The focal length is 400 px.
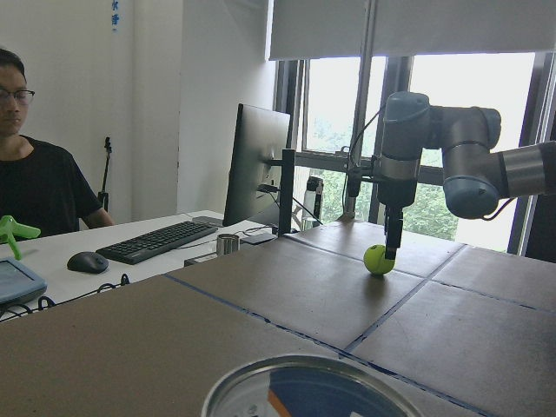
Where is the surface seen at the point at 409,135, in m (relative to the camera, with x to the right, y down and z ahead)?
(0.228, -0.132, 0.704)

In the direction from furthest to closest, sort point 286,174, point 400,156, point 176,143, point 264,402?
point 176,143
point 286,174
point 400,156
point 264,402

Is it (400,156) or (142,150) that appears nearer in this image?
(400,156)

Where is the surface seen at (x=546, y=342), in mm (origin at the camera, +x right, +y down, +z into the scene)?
(422, 208, 634)

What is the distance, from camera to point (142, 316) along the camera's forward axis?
24.41 inches

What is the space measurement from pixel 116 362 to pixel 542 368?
57.2 centimetres

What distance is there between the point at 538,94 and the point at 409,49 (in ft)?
2.45

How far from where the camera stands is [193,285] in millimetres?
754

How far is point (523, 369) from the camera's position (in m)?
0.55

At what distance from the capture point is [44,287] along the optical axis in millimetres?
880

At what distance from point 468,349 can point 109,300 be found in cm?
56.9

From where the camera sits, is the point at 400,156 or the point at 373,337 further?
the point at 400,156

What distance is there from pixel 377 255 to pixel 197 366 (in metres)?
0.48

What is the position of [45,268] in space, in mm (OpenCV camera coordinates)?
(-596, 147, 1034)

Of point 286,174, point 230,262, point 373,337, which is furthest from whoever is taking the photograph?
point 286,174

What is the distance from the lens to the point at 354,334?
61.8 cm

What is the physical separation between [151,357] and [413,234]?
97.0 cm

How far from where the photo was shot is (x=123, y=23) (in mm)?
2421

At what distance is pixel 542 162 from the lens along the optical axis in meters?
0.60

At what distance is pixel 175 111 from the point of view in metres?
2.38

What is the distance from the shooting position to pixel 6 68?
1230 millimetres

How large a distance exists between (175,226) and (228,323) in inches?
35.82

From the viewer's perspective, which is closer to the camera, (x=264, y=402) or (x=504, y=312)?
(x=264, y=402)
